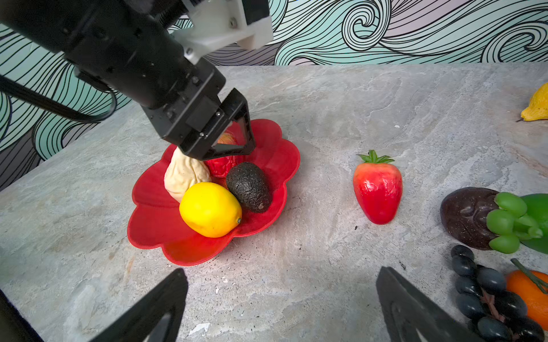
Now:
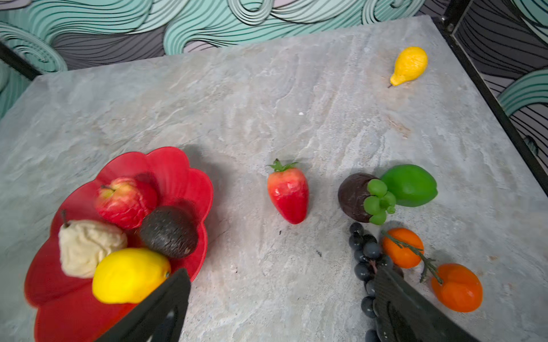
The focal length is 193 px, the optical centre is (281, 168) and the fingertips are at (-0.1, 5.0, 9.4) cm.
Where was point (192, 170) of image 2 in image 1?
[284, 141]
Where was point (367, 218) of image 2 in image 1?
[486, 240]
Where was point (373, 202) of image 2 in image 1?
[504, 217]
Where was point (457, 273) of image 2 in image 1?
out of view
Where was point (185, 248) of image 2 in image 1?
[261, 203]
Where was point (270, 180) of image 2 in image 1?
[360, 169]
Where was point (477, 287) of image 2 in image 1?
out of view
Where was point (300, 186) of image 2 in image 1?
[395, 183]
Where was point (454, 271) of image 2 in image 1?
out of view
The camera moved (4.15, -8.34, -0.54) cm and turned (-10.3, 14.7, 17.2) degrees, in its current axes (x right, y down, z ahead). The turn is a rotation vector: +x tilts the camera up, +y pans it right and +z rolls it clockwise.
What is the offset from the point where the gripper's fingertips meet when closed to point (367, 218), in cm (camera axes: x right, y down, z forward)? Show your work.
In image 1: (486, 240)
Lens distortion: small
Corrected for the turn = (486, 240) rotated by (10.3, -14.7, -17.2) degrees = (404, 150)
Shift in y = 150 − 218 = -68 px
Pixels from centre = 150 − 168 = -18 px
Depth = (focal length × move down − pixels from centre × move ahead) ÷ shift = (193 × (-8.34) − (-18) × (-0.54)) ÷ (-68) = (-1609.62 − 9.72) ÷ (-68) = -1619.34 ÷ (-68) = 23.8 cm
Right of the camera ≈ 10.6 cm
Down from the camera ≈ 5.8 cm
Offset = (right, down, depth) − fingertips = (10.6, 5.8, 23.8) − (-0.1, 5.0, 9.4) = (10.7, 0.8, 14.4) cm
Between the fingers? no
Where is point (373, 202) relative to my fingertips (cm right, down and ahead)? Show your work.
In image 1: (504, 217)
Lens distortion: small
Corrected for the turn = (504, 217) rotated by (10.3, -14.7, -17.2) degrees = (412, 128)
Shift in y = 128 − 202 = -74 px
Pixels from centre = 128 − 168 = -40 px
Depth = (focal length × move down − pixels from centre × move ahead) ÷ shift = (193 × (-8.34) − (-40) × (-0.54)) ÷ (-74) = (-1609.62 − 21.6) ÷ (-74) = -1631.22 ÷ (-74) = 22.0 cm
Right of the camera ≈ 10.4 cm
Down from the camera ≈ 3.6 cm
Offset = (right, down, depth) − fingertips = (10.4, 3.6, 22.0) − (-0.1, 5.0, 9.4) = (10.5, -1.4, 12.6) cm
Between the fingers? no
